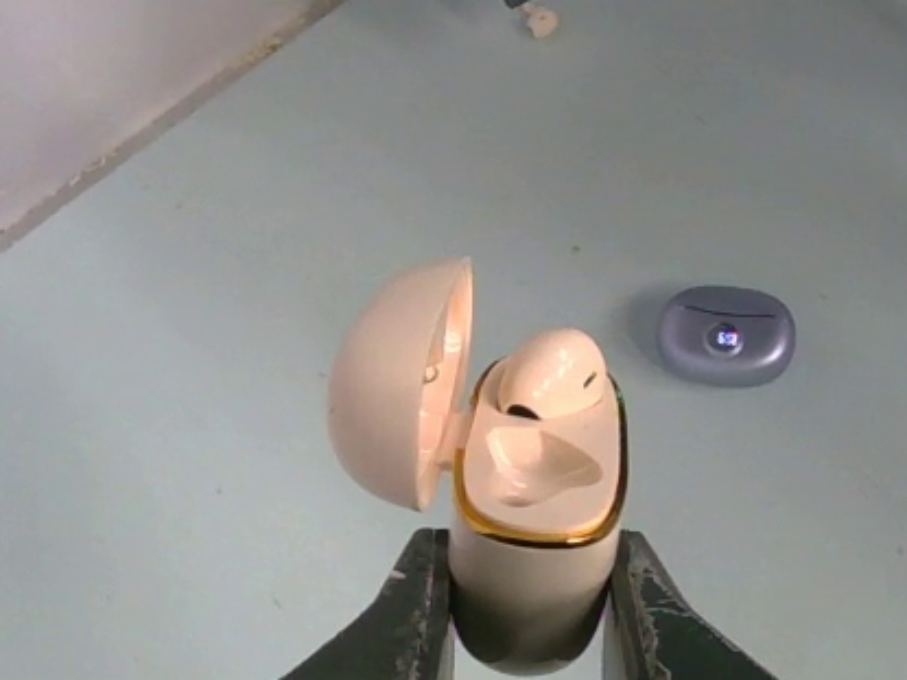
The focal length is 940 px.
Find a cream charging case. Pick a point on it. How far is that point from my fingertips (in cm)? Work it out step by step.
Where the fingertips would meet: at (543, 552), depth ≈ 14.9 cm
Cream charging case: at (420, 429), depth ≈ 11.5 cm
Forward = object depth - fingertip depth = 11.5 - 14.9 = -3.4 cm
Right of the fingertips ≈ -1.4 cm
Down from the fingertips ≈ -1.9 cm
Straight-line distance = √(forward² + right² + down²) = √((-3.4)² + (-1.4)² + (-1.9)²) = 4.1 cm
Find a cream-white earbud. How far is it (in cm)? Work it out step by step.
Pixel: (549, 388)
Edges: (501, 373), (606, 373)
Size in pixels = 606 - 501 = 105 px
Physical size ≈ 1.5 cm
Depth = focal length × physical size / size in pixels = 940 × 1.5 / 105 = 13.4 cm
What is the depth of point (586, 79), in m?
0.538
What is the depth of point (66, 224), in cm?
55.1
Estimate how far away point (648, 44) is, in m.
0.542
